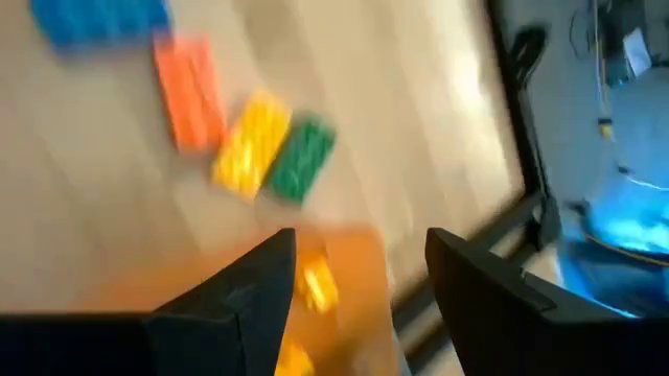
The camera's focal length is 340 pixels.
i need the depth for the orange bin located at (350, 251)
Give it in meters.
Maybe 0.259 meters.
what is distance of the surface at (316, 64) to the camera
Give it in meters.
Roughly 0.275 meters.
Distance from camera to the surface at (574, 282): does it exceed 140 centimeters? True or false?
True.
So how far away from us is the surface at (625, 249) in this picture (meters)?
Depth: 2.215 meters.
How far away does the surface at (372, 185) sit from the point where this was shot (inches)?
Approximately 12.2 inches.
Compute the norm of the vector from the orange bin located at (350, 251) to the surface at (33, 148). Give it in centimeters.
It's about 20.6 centimeters.
